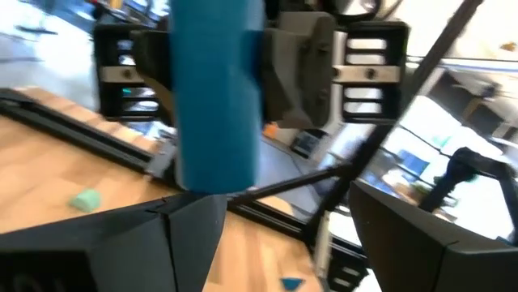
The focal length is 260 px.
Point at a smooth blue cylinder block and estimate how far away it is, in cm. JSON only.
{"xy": [218, 25], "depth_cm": 7.3}
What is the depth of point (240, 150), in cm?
8.0
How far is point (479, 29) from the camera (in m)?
3.24
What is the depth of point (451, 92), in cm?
397.7
